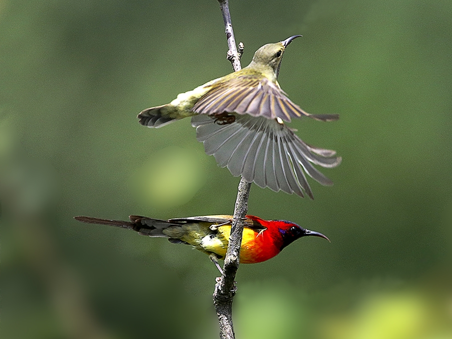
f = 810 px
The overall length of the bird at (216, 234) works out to 0.144 m.
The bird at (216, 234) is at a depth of 0.459 m.
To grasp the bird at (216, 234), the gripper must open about 0.031 m.
